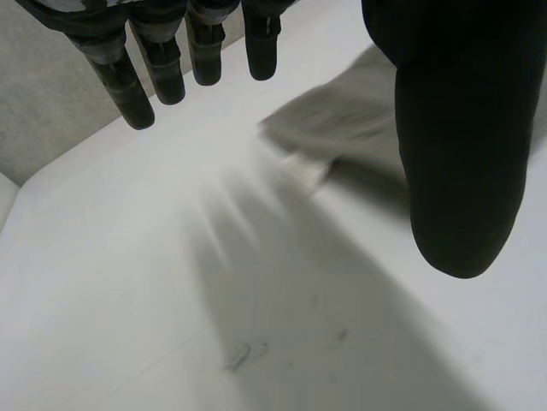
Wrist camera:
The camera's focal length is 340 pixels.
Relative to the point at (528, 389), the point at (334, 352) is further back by 3.4 cm.
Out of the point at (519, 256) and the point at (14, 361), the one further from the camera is the point at (14, 361).
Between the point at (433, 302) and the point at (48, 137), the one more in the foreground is the point at (433, 302).
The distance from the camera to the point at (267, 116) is 35.3 cm.
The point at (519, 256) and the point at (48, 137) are 68.2 cm apart.
